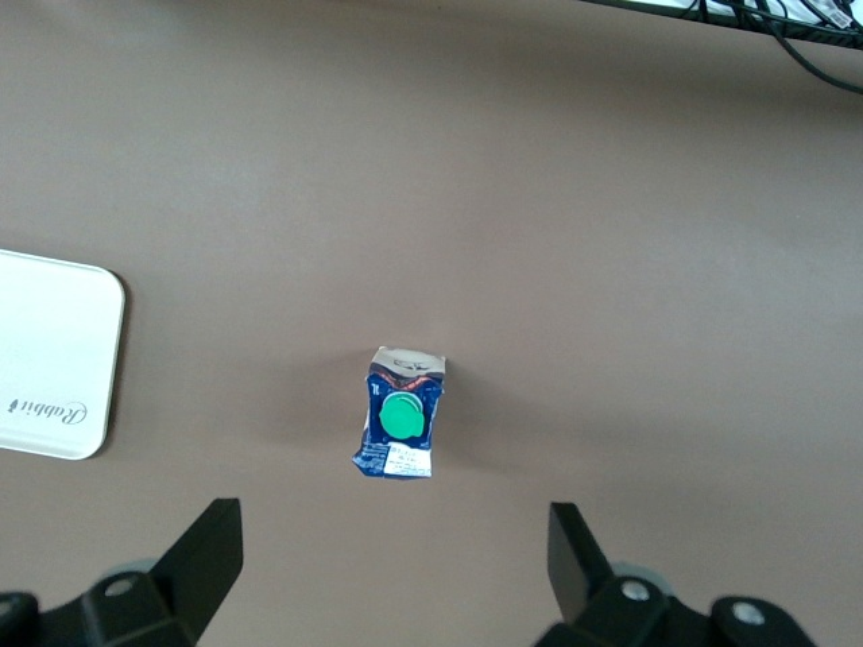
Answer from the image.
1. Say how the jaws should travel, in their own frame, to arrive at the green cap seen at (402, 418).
Left 1.2 cm, down 4.0 cm and forward 23.7 cm.
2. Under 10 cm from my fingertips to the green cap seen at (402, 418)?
No.
